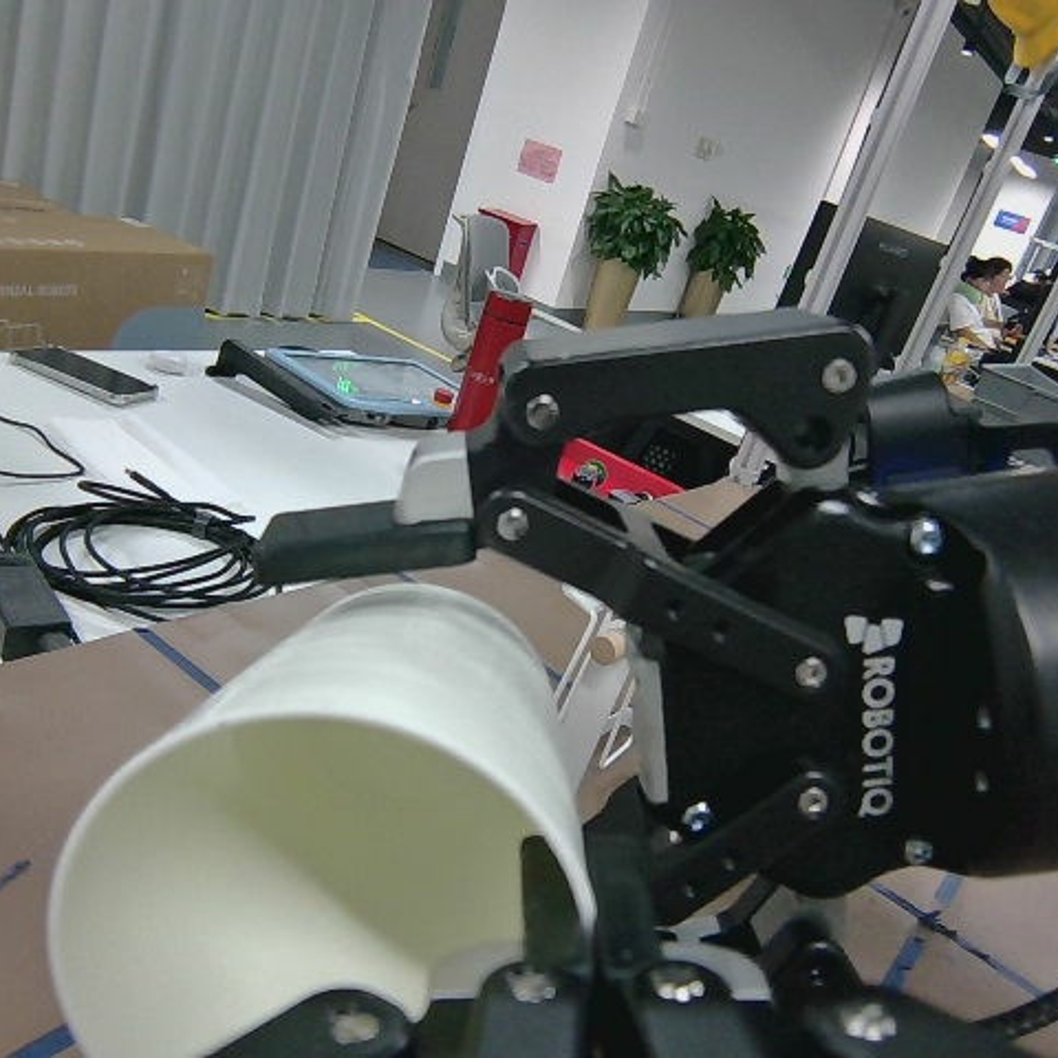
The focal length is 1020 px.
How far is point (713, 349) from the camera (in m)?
0.167
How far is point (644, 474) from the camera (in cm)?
144.4
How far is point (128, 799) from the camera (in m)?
0.161
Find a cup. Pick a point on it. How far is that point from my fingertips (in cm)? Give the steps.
Where the fingertips would meet: at (594, 899), depth ≈ 16.0 cm
Cup: at (311, 838), depth ≈ 19.4 cm
Ahead = object depth - fingertip depth = 19.4 - 16.0 = 3.4 cm
Right of the fingertips ≈ -5.1 cm
Down from the fingertips ≈ 0.0 cm
Distance = sqrt(ahead^2 + right^2 + down^2) = sqrt(3.4^2 + (-5.1)^2 + 0.0^2) = 6.1 cm
